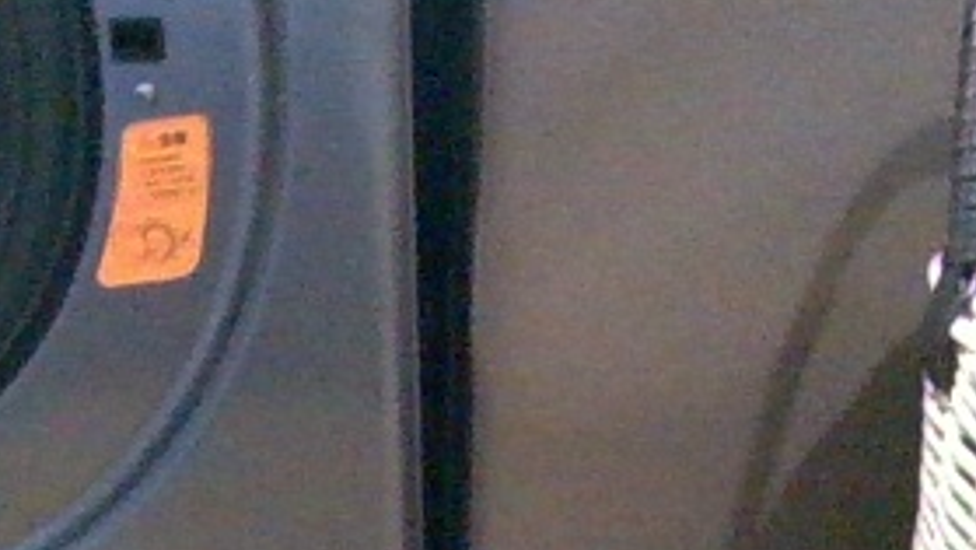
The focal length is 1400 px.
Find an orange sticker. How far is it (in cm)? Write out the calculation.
Pixel: (155, 246)
Opposite edges: (115, 196), (209, 208)
Span in the image = sqrt((209 - 115)^2 + (208 - 196)^2) = 95 px
True span: about 2.8 cm
Depth = focal length * true span / span in the image = 1400 * 2.8 / 95 = 41.3 cm
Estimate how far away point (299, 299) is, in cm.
40.9
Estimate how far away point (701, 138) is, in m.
0.364
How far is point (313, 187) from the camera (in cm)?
38.5
